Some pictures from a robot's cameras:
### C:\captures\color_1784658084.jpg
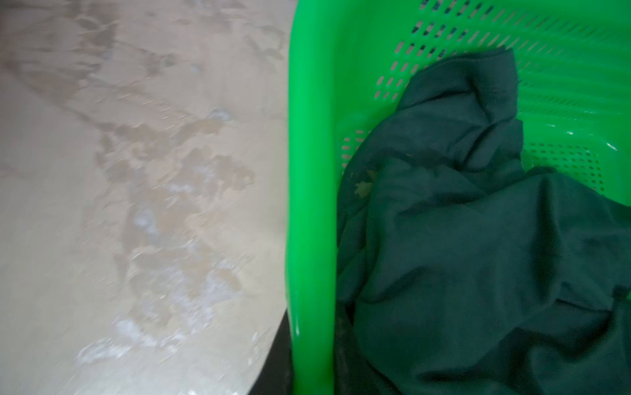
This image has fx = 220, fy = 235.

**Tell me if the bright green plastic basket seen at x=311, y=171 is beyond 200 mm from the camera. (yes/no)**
no

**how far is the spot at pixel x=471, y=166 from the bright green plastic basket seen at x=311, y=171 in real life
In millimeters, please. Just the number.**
142

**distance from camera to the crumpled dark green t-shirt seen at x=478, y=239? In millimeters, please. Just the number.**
130

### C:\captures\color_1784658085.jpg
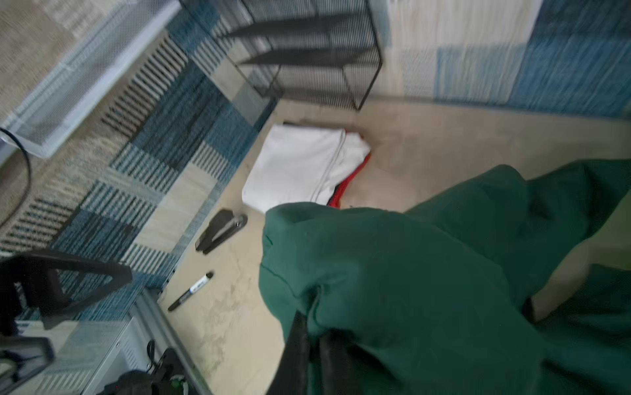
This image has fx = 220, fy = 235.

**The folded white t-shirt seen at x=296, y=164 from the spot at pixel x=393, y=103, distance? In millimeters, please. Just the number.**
265

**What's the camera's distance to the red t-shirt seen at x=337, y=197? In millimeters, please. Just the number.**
467

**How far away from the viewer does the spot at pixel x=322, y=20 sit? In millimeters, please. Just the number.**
474

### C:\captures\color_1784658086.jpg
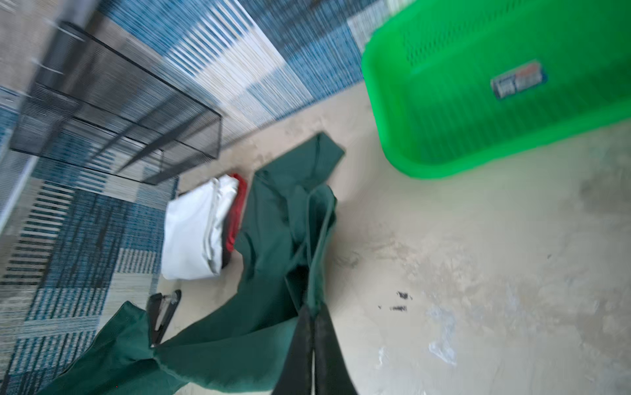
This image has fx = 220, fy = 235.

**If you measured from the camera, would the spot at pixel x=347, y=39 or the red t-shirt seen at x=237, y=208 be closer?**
spot at pixel x=347, y=39

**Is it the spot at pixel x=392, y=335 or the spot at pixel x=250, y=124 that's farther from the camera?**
spot at pixel x=250, y=124

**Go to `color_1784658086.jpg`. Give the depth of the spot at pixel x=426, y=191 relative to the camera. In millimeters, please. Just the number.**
341

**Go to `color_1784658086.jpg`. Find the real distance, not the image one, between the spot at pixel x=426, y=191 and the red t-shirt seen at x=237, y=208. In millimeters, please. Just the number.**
426

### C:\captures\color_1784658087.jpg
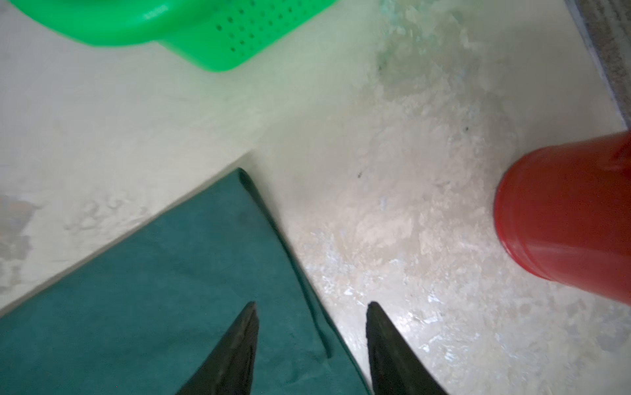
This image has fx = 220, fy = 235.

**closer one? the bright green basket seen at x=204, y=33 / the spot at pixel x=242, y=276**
bright green basket seen at x=204, y=33

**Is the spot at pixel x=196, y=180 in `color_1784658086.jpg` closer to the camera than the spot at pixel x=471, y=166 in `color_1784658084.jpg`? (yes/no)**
no

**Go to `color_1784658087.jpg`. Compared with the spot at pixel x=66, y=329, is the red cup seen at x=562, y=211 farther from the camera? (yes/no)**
no

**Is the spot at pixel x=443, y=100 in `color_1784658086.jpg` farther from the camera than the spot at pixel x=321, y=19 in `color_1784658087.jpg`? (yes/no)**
yes

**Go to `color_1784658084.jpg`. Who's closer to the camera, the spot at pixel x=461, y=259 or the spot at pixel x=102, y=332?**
spot at pixel x=461, y=259

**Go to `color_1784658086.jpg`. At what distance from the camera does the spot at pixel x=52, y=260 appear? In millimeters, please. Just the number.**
585

